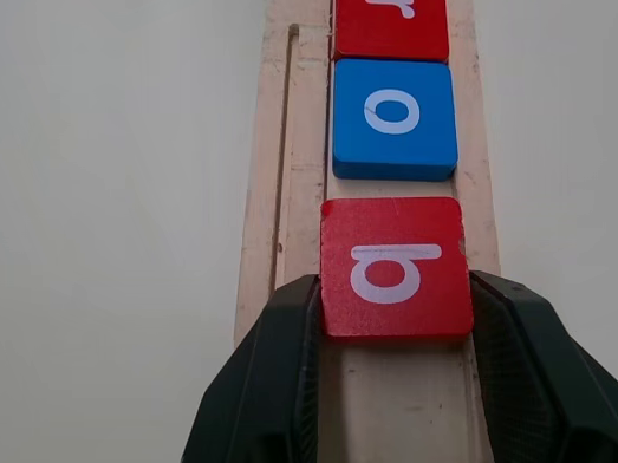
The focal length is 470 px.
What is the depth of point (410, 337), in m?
0.088
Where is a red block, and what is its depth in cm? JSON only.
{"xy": [395, 284], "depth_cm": 9.2}
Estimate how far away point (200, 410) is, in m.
0.064
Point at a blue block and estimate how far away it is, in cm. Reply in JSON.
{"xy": [395, 132], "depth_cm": 10.9}
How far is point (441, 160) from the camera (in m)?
0.109
